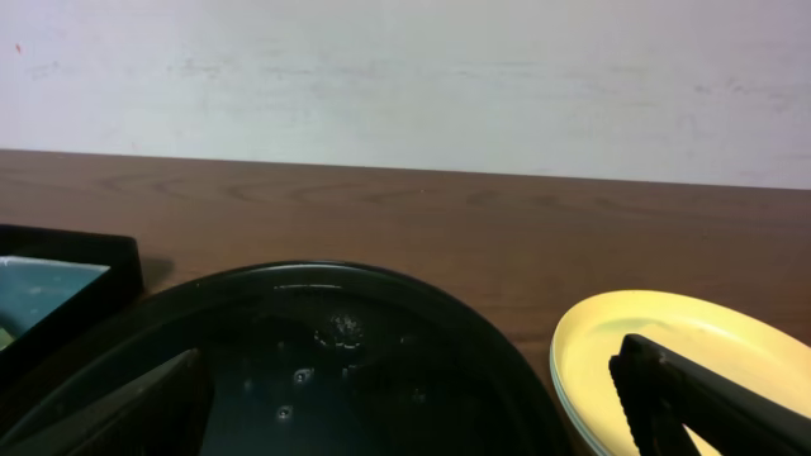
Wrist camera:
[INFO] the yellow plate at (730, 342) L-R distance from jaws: 0.25 metres to the right
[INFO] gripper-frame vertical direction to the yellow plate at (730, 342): down
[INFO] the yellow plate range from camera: 0.31 metres
